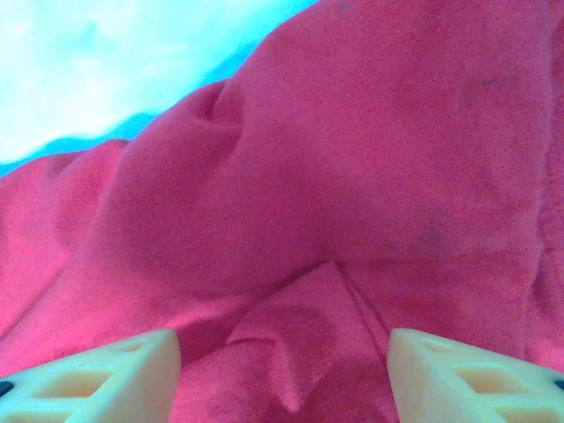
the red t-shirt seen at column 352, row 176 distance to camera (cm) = 10.2
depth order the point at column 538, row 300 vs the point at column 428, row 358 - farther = point at column 538, row 300
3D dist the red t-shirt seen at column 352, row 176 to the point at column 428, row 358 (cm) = 5.2
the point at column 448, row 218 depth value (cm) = 10.0
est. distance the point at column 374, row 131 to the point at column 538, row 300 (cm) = 7.1
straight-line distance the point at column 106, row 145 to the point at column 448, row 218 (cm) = 10.9
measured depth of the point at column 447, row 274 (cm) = 10.4
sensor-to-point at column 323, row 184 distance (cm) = 10.3
